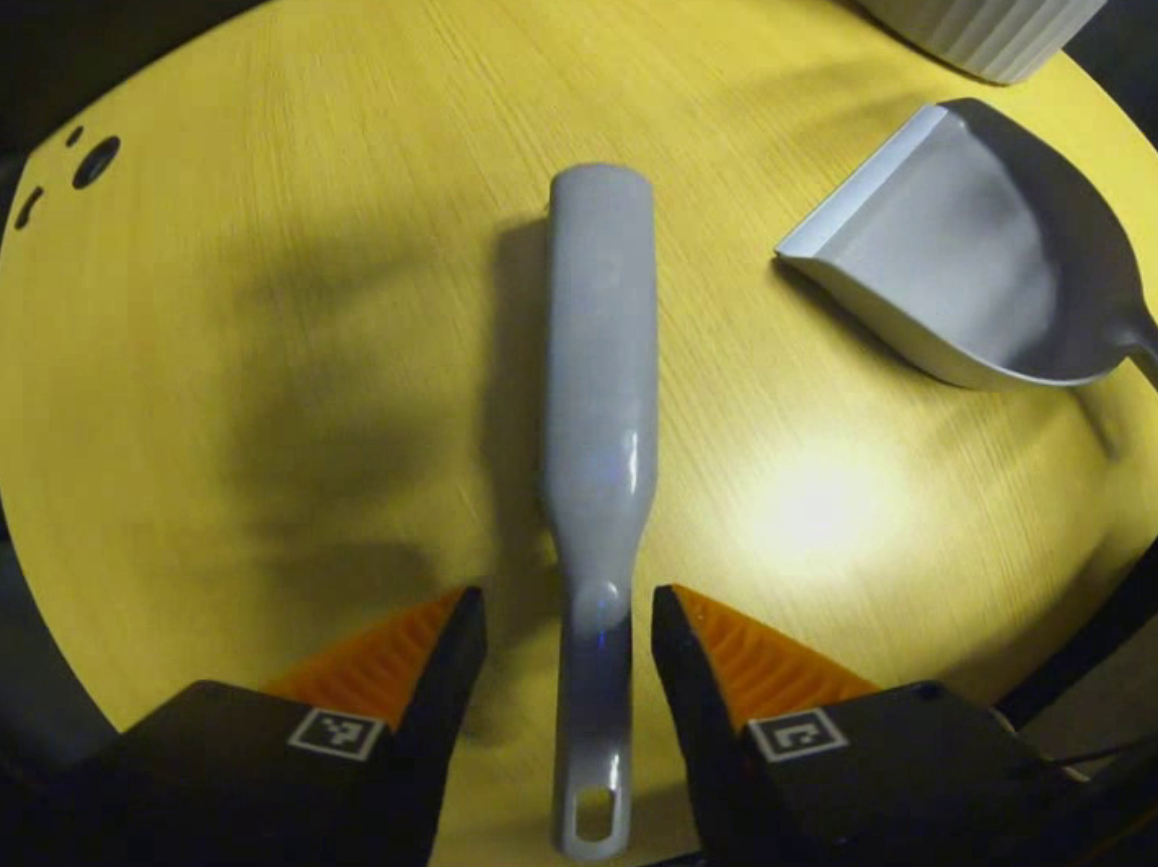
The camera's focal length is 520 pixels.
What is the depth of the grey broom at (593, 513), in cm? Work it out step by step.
True size ≈ 2.5 cm
Edges: (547, 513), (648, 515)
Size in the image = √((648 − 547)² + (515 − 513)²) = 101 px
Distance = focal length × true size ÷ size in the image = 520 × 2.5 ÷ 101 = 12.9 cm
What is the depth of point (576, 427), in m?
0.126
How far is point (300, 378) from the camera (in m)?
0.184
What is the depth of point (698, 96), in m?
0.218
